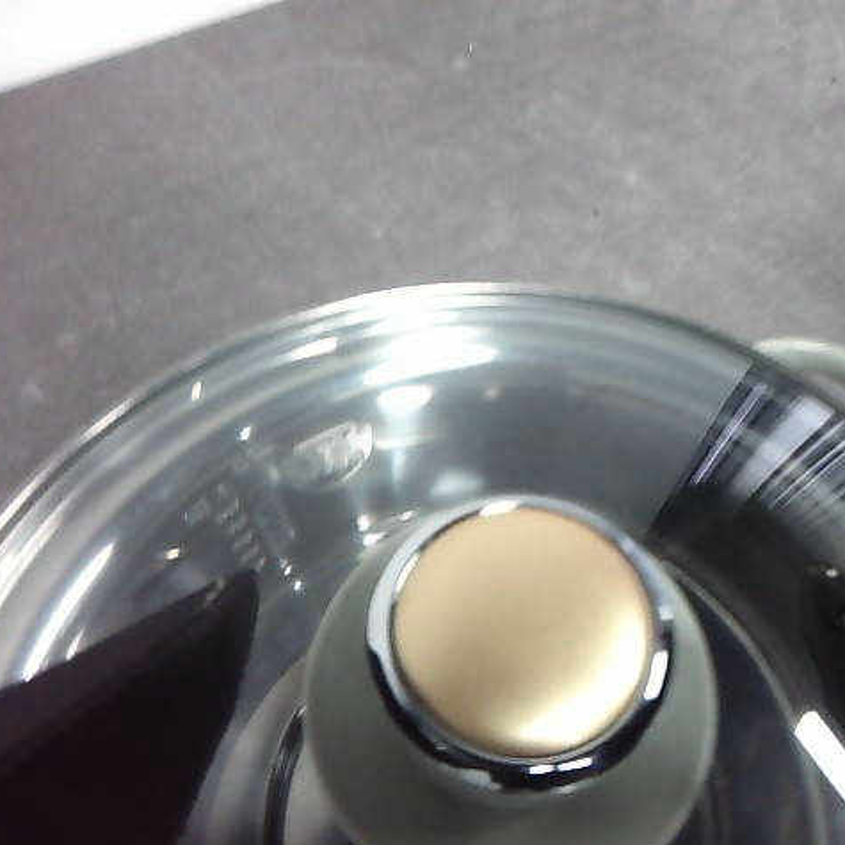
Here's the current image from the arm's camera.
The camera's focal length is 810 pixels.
- lateral correction for the lid at column 292, row 452: Left.
- camera-to-lid at column 292, row 452 distance: 220mm.
